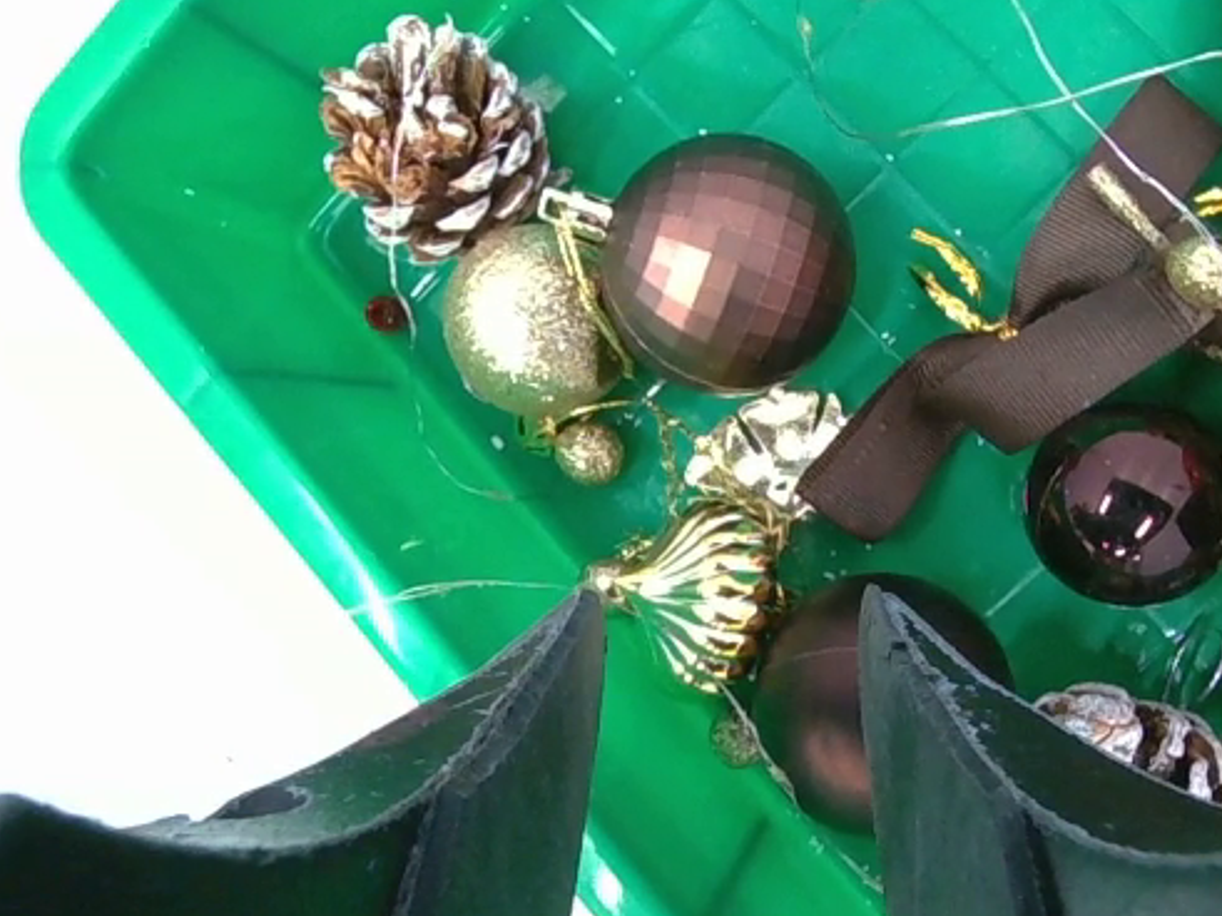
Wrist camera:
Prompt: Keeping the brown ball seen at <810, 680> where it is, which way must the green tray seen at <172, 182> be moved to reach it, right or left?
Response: right

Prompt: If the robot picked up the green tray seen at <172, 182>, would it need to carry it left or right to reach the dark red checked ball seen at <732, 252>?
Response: right

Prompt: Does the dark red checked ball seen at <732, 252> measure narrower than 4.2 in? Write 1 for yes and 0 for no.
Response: 1

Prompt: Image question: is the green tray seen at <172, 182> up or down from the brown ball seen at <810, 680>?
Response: up

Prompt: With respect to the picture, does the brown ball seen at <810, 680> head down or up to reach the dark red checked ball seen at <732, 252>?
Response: up

